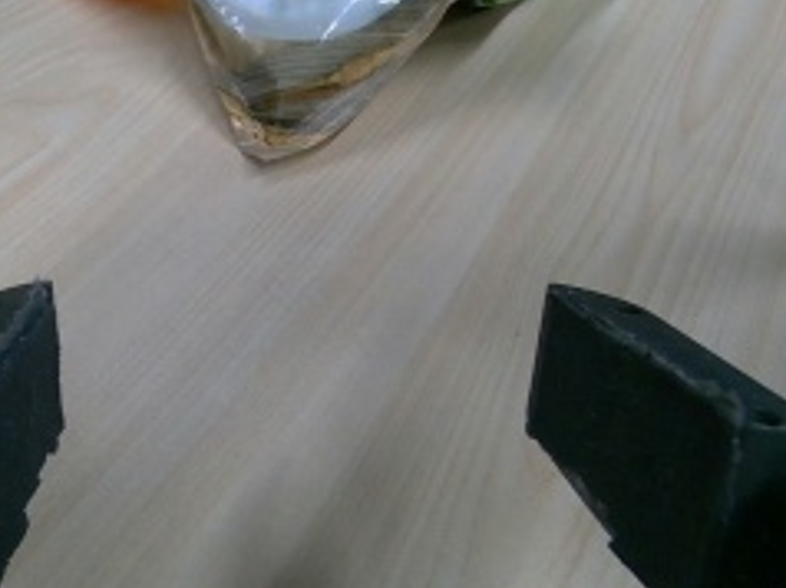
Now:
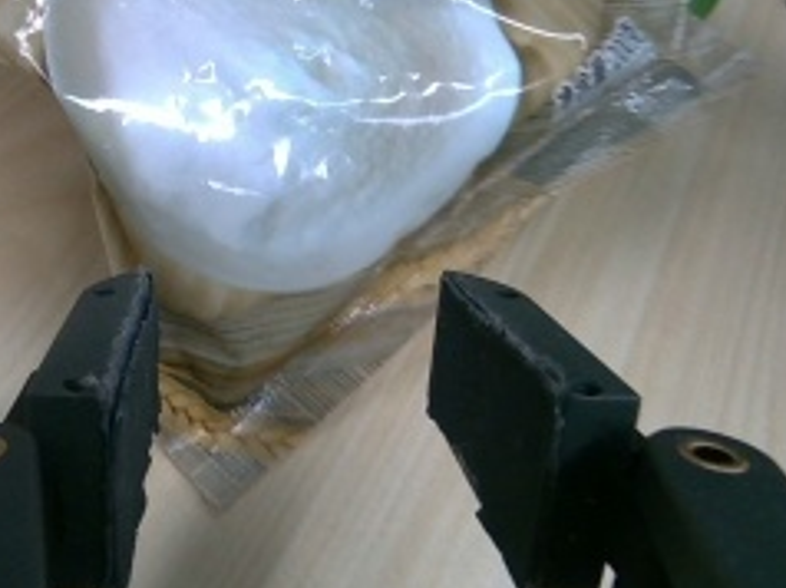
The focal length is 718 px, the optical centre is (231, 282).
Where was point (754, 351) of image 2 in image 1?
[646, 127]
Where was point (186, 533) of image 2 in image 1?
[255, 192]
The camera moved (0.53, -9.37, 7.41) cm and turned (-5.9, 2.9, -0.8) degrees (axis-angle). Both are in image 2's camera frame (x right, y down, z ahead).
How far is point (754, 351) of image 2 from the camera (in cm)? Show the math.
Match in image 1: (646, 127)
Lens distortion: small
Without the rotation = (646, 127) rotated by (5.9, -2.9, 0.8) degrees = (612, 59)
Disparity in y = 59 - 351 = -292 px
Pixels from centre = 59 - 282 = -223 px
Depth = (focal length * move down - pixels from centre * move ahead) / disparity = (718 * (-9.37) - (-223) * 7.41) / (-292) = (-6727.66 - (-1652.43)) / (-292) = -5075.23 / (-292) = 17.4 cm
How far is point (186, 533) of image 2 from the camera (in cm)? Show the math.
Match in image 1: (255, 192)
Lens distortion: small
Without the rotation = (255, 192) rotated by (5.9, -2.9, 0.8) degrees = (221, 116)
Disparity in y = 116 - 533 = -417 px
Pixels from centre = 116 - 282 = -166 px
Depth = (focal length * move down - pixels from centre * move ahead) / disparity = (718 * (-9.37) - (-166) * 7.41) / (-417) = (-6727.66 - (-1230.06)) / (-417) = -5497.6 / (-417) = 13.2 cm
